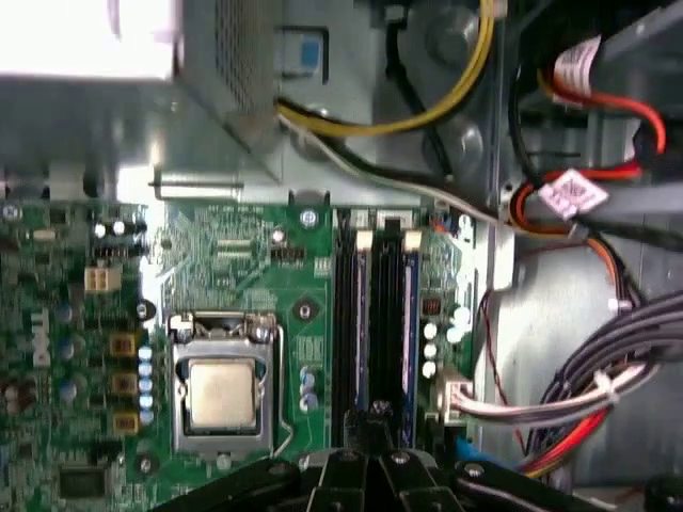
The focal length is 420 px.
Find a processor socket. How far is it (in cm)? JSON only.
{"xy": [219, 389], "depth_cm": 19.5}
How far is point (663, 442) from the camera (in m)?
0.236
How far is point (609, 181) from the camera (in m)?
0.144
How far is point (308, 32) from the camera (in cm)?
20.0
